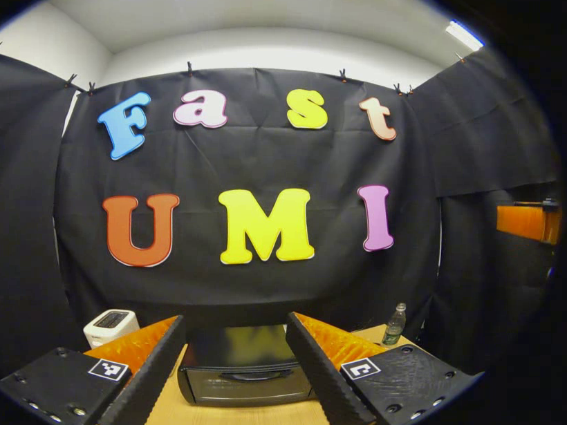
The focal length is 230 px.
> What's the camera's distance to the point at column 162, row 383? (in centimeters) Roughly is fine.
6 cm
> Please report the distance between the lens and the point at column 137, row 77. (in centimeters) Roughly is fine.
75 cm
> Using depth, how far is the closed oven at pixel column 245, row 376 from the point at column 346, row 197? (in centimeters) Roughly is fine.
78 cm
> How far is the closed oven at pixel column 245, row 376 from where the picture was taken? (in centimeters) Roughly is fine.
29 cm
